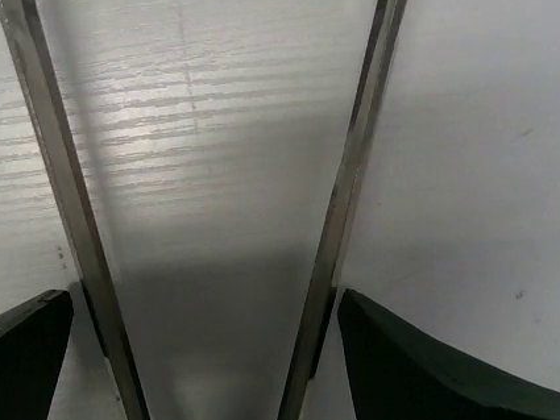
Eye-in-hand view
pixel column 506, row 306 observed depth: 15.8cm
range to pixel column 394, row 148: 15.0cm
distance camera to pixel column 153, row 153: 14.3cm
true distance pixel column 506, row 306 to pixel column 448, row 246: 2.6cm
